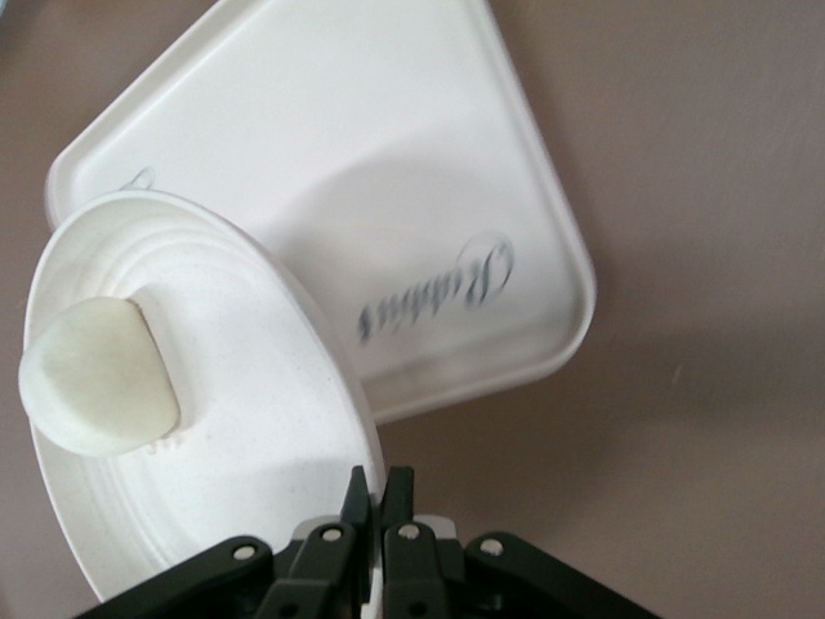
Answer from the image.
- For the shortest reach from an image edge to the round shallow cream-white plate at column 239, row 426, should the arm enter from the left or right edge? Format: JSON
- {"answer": "left"}
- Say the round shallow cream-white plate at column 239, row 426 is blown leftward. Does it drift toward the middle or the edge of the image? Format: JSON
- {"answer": "the edge"}
